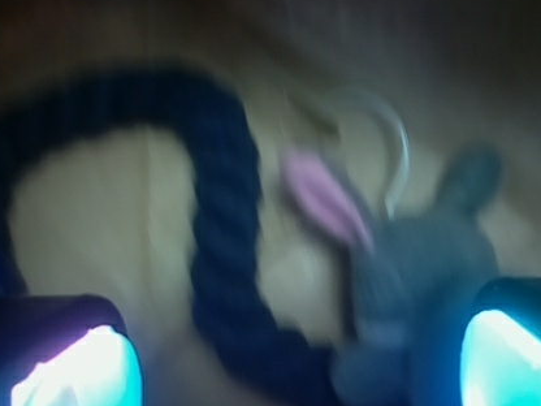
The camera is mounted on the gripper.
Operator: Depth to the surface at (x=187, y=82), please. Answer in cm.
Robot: 11
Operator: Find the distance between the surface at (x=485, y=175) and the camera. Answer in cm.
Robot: 11
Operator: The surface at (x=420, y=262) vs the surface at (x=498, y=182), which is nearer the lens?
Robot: surface at (x=420, y=262)
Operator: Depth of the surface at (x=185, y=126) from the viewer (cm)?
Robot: 11
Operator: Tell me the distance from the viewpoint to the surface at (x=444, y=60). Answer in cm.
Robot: 11
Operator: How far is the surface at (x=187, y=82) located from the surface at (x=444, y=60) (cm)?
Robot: 7
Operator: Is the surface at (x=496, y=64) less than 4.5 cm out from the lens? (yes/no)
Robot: No
